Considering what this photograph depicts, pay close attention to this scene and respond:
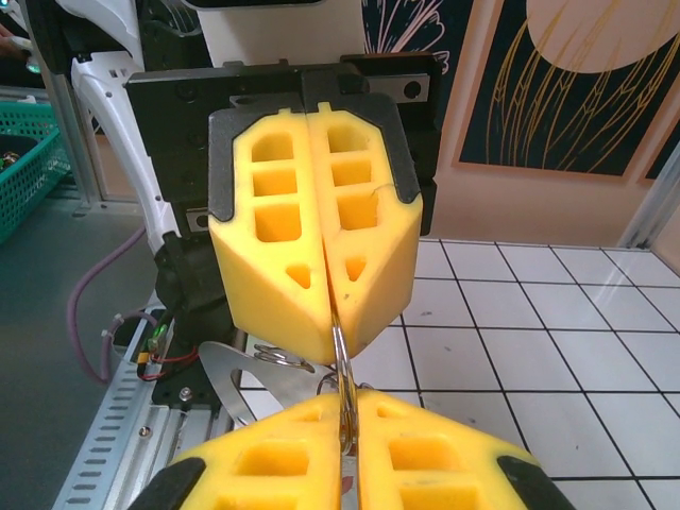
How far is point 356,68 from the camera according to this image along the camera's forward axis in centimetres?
13.6

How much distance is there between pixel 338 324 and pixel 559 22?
2.308ft

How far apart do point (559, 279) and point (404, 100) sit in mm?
620

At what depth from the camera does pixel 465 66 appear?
63.1cm

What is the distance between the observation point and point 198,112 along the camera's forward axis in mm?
128

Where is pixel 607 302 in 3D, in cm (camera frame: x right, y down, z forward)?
(40.5, 6.5, 63.0)

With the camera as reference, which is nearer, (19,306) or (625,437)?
(625,437)

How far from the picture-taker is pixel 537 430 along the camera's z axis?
445 mm

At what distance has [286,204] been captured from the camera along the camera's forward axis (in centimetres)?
9.7

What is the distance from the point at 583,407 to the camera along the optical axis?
474 millimetres

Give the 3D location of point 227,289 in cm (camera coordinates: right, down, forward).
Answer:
(-2.7, 0.7, 10.3)

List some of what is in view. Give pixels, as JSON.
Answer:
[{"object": "keyring", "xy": [340, 367]}]

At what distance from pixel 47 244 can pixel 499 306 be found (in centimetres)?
66.2

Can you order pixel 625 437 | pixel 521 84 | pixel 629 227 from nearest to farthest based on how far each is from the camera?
1. pixel 625 437
2. pixel 521 84
3. pixel 629 227

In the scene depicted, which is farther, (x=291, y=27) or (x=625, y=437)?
(x=625, y=437)

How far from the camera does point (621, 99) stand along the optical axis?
67.1cm

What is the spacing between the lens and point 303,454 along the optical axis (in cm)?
6.9

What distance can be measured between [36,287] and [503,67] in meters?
0.727
